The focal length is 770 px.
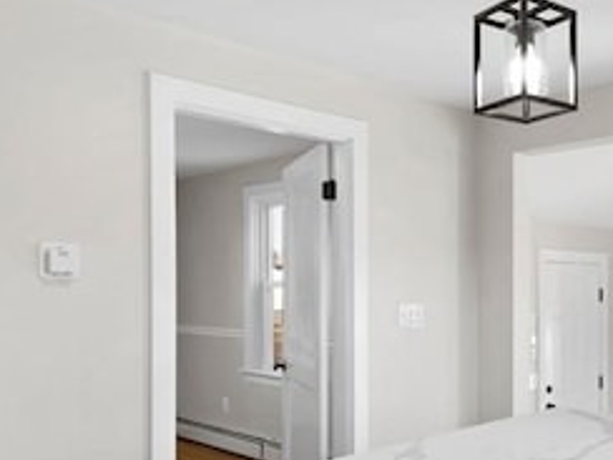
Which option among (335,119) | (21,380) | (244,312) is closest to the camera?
(21,380)

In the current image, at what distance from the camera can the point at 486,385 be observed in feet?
13.4

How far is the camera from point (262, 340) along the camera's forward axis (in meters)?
6.01

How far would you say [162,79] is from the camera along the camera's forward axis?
3102 millimetres

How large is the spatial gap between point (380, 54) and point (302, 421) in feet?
6.05

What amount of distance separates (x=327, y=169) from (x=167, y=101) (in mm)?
928

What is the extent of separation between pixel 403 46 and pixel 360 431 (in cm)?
174

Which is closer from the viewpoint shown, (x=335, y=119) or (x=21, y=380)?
(x=21, y=380)

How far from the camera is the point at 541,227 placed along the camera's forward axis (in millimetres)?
6046

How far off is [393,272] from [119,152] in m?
1.41

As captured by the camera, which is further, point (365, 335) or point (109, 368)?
point (365, 335)

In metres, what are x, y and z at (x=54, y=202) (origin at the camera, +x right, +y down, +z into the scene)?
(-0.81, -0.08, 2.85)

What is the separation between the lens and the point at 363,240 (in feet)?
12.1

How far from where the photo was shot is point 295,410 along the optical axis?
4.04 meters

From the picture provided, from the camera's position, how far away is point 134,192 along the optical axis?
9.90 ft

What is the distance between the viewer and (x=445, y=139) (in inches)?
160

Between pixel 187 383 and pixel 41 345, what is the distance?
4157mm

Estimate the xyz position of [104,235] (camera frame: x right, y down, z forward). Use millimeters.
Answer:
(-680, 29, 2947)

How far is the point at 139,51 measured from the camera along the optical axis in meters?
3.07

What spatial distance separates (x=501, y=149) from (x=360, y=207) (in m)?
0.93

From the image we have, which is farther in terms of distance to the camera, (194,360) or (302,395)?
(194,360)

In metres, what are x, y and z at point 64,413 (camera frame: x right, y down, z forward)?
(-0.79, 0.63, 2.82)

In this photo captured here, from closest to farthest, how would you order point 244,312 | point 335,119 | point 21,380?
point 21,380, point 335,119, point 244,312
